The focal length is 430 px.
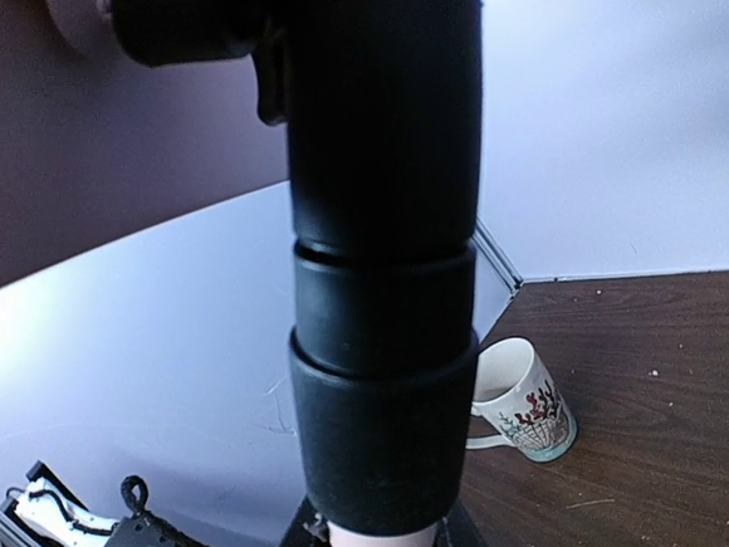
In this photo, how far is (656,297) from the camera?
50.1cm

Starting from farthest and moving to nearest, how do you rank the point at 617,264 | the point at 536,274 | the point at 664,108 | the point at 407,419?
the point at 536,274
the point at 617,264
the point at 664,108
the point at 407,419

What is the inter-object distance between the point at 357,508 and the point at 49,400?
68.7 centimetres

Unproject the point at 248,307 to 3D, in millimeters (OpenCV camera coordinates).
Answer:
(-184, 54, 658)

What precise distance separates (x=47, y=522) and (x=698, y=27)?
0.853 meters

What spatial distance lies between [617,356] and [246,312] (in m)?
0.547

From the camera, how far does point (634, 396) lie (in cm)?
41.8

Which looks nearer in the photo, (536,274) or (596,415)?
(596,415)

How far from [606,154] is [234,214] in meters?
0.558

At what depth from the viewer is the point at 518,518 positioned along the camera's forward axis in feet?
1.333

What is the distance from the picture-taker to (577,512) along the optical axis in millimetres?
360

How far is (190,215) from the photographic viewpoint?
0.626 metres

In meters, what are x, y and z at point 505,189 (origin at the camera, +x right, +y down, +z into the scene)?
(0.243, -0.144, 0.696)

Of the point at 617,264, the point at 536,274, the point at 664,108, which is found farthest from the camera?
the point at 536,274

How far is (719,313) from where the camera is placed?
393mm

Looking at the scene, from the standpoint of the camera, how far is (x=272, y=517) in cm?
65.1

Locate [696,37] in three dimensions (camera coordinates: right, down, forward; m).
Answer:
(0.336, -0.239, 0.292)

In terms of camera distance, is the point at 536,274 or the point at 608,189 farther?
the point at 536,274

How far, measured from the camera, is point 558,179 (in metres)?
0.588

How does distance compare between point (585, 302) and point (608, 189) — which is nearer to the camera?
point (608, 189)

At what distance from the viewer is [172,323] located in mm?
609

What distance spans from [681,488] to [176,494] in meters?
0.698

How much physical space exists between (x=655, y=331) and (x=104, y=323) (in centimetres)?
78.0
